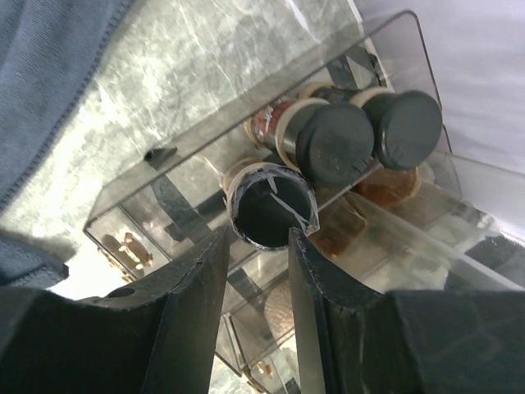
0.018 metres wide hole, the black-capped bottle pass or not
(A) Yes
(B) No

(B) No

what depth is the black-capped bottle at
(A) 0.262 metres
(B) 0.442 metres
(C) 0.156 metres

(C) 0.156 metres

